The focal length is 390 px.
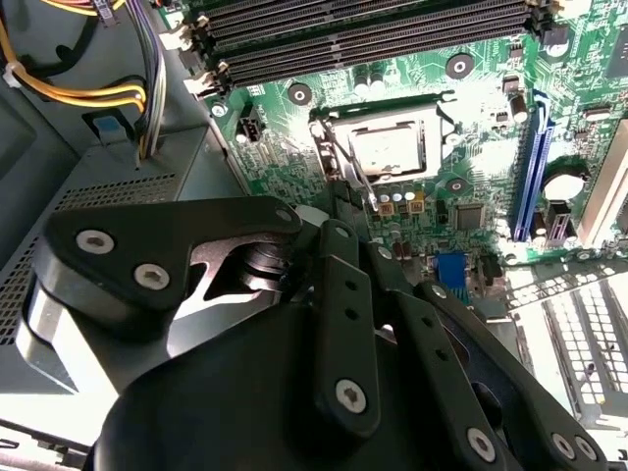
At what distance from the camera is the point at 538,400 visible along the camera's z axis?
0.089m

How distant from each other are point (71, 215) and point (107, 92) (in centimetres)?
9.9

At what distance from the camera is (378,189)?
23.3cm

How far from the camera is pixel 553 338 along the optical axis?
9.85 inches

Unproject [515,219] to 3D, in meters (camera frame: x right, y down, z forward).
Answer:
(0.125, -0.009, 0.239)

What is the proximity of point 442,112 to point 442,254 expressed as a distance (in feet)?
0.398

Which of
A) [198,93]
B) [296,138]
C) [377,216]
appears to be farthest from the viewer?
[377,216]

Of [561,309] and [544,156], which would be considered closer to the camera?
[544,156]

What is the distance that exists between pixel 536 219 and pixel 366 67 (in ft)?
0.480

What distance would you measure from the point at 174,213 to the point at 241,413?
52 mm

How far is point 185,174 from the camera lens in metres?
0.198

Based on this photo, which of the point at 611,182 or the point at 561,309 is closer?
the point at 611,182

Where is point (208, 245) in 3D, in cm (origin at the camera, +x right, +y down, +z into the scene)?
(-2.5, 0.3, 9.3)

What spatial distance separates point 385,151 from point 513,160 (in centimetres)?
7.2

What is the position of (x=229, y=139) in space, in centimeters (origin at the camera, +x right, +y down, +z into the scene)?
(-4.8, -5.3, 22.0)

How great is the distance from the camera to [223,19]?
16.2cm

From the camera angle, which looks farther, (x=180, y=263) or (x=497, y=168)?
(x=497, y=168)

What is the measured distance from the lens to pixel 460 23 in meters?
0.154

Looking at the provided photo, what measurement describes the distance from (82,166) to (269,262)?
7.01 inches

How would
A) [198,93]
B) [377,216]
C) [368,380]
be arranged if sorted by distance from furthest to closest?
[377,216] > [198,93] > [368,380]

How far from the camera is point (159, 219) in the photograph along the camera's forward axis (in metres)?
0.089

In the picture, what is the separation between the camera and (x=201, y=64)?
0.169m

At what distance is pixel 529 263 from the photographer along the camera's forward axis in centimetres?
28.3
